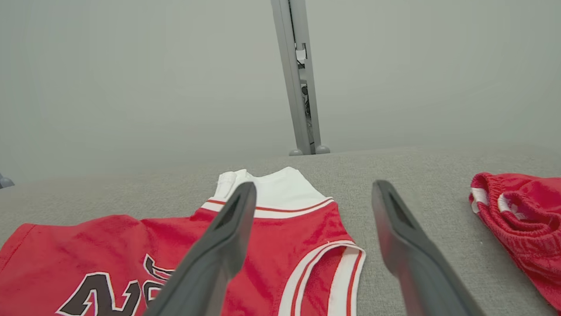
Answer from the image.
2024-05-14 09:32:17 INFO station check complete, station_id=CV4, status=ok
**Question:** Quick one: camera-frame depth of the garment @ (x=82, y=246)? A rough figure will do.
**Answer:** 0.32 meters

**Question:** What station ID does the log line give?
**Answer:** CV4

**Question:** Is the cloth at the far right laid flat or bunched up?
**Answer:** bunched up

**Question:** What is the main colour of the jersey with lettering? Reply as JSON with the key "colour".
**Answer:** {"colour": "red"}

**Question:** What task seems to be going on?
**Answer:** handling or folding clothes

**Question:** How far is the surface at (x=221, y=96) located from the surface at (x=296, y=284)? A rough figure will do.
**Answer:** 0.60 meters

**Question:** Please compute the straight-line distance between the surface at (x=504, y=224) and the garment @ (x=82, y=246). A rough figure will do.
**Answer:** 0.41 meters

